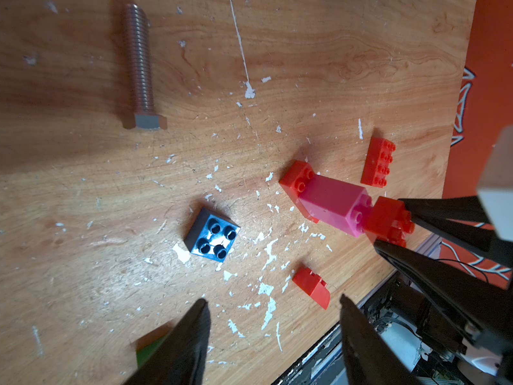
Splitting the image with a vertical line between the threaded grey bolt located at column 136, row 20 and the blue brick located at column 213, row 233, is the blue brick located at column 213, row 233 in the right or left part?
right

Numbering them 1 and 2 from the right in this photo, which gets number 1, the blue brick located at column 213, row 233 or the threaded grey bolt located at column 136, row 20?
the blue brick

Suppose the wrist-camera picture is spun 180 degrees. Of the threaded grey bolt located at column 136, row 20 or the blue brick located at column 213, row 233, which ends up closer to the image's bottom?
the threaded grey bolt

